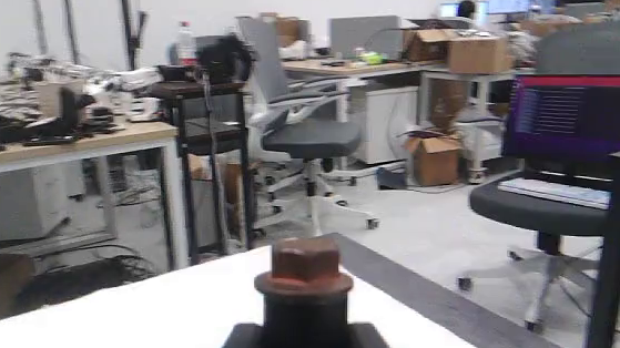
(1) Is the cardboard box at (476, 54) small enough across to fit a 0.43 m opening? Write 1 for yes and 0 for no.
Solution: 1
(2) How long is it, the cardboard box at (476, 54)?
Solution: About 0.3 m.
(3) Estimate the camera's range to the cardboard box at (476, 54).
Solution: About 3.3 m.
